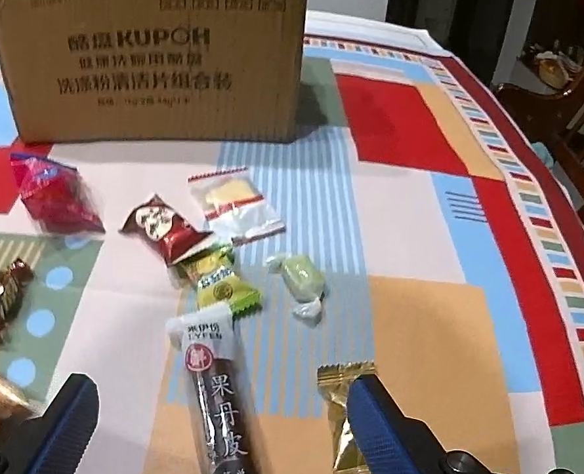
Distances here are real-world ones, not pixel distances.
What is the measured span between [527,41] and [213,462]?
8.889ft

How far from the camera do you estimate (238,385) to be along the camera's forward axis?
0.560 feet

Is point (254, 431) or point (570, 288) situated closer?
point (254, 431)

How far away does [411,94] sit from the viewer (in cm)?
43.2

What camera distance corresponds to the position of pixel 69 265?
0.212 m

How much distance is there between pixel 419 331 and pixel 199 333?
119 millimetres

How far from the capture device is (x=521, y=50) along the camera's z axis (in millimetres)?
2035

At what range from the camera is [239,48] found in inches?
10.01

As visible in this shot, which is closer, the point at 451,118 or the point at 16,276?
the point at 16,276

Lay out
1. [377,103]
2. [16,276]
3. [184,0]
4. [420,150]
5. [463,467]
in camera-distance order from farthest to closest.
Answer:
[377,103], [420,150], [184,0], [16,276], [463,467]

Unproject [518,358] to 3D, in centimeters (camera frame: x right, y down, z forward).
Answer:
(13.8, 6.8, 20.6)

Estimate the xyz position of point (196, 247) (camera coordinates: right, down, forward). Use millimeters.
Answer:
(-52, 6, 218)

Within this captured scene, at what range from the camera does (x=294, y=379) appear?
0.603 feet

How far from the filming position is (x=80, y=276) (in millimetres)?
208

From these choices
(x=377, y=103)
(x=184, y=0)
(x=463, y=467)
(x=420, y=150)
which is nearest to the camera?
(x=463, y=467)

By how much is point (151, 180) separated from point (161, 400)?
0.163m

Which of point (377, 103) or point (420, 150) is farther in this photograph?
point (377, 103)

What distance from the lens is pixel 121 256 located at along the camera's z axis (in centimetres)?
22.3

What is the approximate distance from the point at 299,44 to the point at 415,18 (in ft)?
11.482

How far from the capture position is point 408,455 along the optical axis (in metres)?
0.078

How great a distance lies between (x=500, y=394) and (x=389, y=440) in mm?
142

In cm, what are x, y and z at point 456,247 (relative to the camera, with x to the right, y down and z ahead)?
(11.4, 0.6, 26.3)

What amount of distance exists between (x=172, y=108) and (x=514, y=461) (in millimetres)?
317
